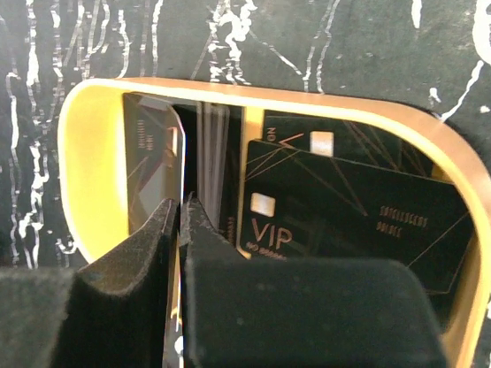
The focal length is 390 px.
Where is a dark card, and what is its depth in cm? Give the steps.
Pixel: (329, 206)
Endpoints: (244, 193), (467, 244)
Size in the image = √((467 − 244)² + (244 − 193)²) = 229 px
True size ≈ 8.3 cm
Distance from the camera = focal length × true size / size in the image = 390 × 8.3 / 229 = 14.1 cm
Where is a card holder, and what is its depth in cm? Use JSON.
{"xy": [92, 119], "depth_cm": 20.7}
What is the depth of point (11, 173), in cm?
36.5
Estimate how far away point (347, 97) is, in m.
0.141
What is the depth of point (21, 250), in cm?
38.5
